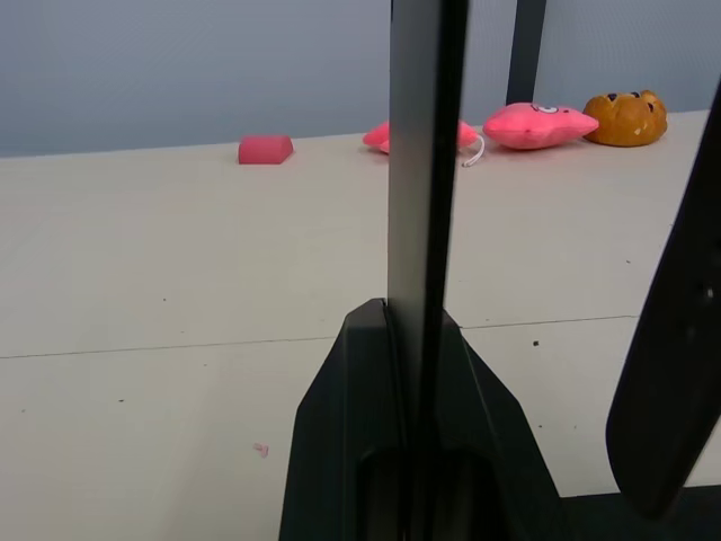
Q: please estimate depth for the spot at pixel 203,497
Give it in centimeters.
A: 15.5 cm
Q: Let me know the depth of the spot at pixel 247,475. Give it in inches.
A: 6.4 in
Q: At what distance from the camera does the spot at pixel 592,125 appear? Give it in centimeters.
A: 45.2 cm
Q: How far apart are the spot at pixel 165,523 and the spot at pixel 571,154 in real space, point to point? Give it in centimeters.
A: 46.1 cm
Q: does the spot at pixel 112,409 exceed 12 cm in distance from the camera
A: yes
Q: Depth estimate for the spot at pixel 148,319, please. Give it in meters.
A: 0.248 m
